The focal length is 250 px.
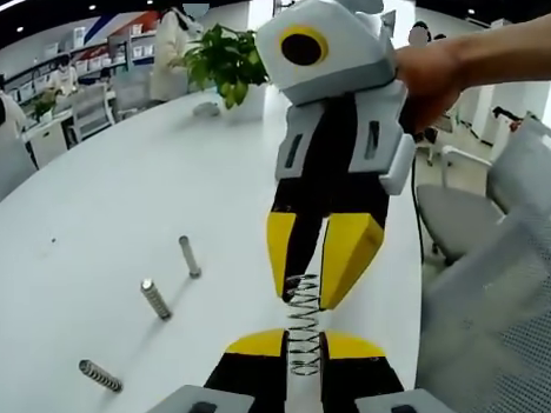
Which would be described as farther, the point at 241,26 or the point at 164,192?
the point at 241,26

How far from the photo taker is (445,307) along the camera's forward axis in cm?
21.4

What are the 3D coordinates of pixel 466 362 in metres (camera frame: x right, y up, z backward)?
(0.196, -0.167, -0.165)

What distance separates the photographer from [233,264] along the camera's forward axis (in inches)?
11.89

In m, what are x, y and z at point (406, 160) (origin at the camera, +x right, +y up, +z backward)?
(0.065, 0.024, -0.111)

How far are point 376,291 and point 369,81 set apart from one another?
9.00 inches

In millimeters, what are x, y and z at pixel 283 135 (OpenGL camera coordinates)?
(18, 196, -673)

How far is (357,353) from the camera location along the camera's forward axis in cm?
7.6

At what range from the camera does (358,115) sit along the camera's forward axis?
0.13 metres

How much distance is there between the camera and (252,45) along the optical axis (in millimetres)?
609

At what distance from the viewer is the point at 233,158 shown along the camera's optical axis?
553 millimetres

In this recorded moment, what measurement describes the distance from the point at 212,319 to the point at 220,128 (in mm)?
626

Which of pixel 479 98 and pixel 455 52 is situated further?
pixel 479 98

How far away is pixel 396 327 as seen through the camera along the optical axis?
0.717ft

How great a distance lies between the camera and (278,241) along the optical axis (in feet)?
0.43

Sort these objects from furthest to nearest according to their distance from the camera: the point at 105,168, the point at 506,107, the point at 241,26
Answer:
the point at 241,26 → the point at 506,107 → the point at 105,168

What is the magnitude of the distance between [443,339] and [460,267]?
3.34 inches

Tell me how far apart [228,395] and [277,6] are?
226.0cm

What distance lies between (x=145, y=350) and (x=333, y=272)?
224 mm

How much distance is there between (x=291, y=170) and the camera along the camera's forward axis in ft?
0.49

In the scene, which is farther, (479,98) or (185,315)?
(479,98)

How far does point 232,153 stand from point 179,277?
359 millimetres

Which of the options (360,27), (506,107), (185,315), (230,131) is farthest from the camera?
(506,107)
